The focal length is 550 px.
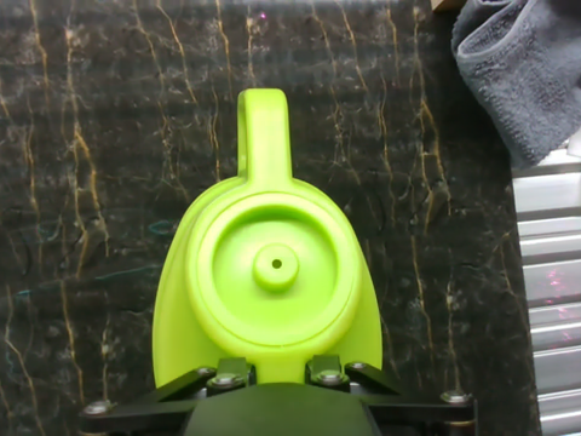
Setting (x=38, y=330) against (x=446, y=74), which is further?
(x=446, y=74)

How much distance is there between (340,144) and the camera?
0.473 meters

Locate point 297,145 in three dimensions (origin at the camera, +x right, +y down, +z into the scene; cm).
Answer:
(0.6, -6.2, 46.9)

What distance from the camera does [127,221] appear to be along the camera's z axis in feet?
1.470

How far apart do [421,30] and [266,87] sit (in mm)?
148

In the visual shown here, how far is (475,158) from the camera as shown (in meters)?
0.489

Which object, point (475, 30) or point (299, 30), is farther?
point (299, 30)

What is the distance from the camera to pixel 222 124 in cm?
45.9

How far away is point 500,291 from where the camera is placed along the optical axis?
0.490 metres

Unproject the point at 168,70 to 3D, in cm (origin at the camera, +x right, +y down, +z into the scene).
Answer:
(-10.1, -12.2, 45.4)

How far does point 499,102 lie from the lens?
438mm

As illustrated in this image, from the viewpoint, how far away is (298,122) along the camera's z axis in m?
0.469

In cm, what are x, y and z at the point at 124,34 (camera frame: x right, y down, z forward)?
(-13.7, -15.1, 45.0)

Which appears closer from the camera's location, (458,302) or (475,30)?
(475,30)

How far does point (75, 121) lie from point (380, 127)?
0.255m

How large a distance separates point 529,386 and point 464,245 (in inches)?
5.52

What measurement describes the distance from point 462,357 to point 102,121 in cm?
36.8

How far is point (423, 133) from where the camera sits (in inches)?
19.02

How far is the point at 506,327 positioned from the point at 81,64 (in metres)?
0.427

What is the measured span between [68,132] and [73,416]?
0.747 feet

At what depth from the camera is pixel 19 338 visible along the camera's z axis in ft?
1.429
